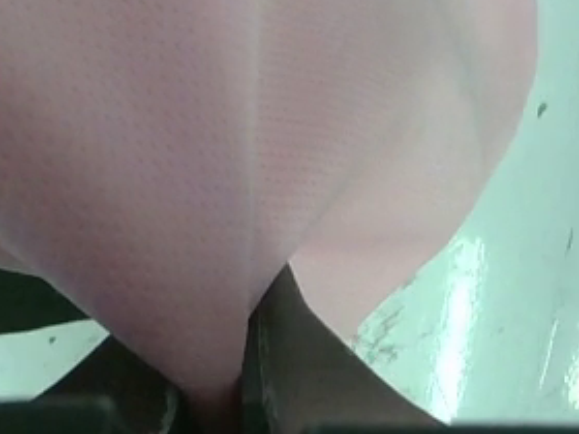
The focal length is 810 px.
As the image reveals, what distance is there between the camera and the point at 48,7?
0.303 ft

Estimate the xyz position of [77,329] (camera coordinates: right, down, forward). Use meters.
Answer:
(-0.078, 0.041, 0.298)

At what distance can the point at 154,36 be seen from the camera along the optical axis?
3.92 inches

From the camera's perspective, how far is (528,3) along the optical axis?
0.876 ft

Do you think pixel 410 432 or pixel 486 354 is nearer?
pixel 410 432

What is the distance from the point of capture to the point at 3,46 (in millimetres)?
90

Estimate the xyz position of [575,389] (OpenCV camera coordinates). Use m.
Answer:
(0.141, 0.085, 0.418)

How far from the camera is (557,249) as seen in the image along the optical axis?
35.7 cm

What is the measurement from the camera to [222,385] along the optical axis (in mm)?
86

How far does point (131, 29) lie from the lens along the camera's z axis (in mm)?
98

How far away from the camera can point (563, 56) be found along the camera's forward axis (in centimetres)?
30.1

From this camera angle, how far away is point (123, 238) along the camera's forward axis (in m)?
0.099

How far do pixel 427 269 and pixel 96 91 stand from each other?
0.257 metres

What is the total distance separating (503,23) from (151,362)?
20.6 centimetres

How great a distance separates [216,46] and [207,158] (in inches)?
0.59

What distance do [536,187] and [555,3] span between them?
7.8 cm

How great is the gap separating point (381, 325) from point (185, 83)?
0.258 meters

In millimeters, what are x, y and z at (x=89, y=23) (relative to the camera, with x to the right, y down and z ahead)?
(-24, -23, 95)
